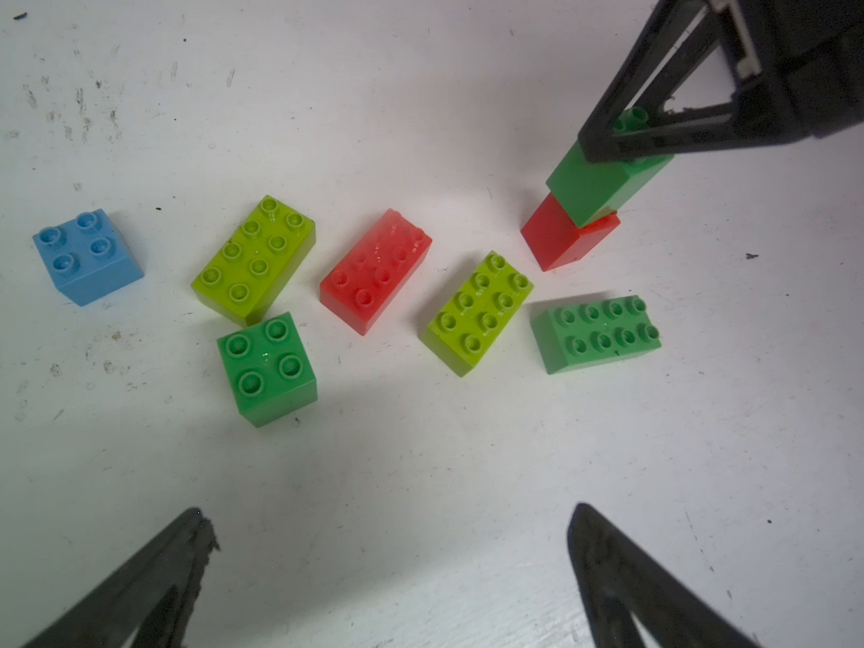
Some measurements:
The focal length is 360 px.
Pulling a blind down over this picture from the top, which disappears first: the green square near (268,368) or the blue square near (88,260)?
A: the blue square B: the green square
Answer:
A
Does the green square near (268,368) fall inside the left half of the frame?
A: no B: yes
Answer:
B
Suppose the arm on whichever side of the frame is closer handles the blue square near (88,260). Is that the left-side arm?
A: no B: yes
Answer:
B
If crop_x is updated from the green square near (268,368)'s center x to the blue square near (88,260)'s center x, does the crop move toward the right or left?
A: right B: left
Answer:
B
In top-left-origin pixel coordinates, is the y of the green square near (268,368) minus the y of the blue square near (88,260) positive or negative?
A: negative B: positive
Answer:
B
